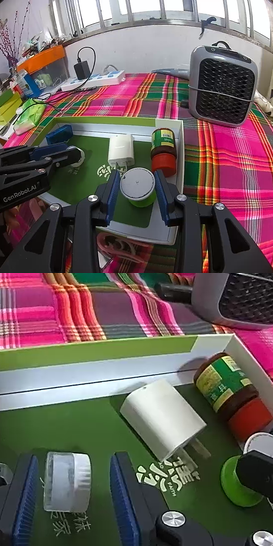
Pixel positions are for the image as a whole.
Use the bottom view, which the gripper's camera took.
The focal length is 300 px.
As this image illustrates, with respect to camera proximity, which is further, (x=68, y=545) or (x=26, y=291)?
(x=26, y=291)

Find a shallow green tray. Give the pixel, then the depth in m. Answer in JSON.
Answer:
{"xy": [23, 356], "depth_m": 0.147}

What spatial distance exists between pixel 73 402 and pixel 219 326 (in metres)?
0.174

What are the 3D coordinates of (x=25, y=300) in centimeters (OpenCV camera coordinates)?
(-8.6, -8.7, 21.9)

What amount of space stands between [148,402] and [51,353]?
0.059 meters

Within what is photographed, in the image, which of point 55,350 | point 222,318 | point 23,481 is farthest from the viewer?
point 222,318

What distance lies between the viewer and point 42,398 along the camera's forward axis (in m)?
0.169

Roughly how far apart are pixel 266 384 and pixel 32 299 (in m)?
0.188

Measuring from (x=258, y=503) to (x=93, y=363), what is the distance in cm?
13.3

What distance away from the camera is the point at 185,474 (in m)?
0.170

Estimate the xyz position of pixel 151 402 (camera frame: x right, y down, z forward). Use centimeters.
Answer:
(0.8, -0.4, 16.7)

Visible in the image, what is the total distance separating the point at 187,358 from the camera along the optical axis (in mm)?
210

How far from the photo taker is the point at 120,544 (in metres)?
0.135

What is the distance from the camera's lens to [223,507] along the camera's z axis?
0.541 feet

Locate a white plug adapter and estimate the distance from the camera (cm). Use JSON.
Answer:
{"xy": [162, 419], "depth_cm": 16.3}

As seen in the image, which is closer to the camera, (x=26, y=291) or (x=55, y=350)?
(x=55, y=350)

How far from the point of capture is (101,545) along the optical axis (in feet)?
0.434

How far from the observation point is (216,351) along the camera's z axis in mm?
220

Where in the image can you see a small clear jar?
[67, 481]

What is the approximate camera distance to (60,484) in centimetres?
11.9
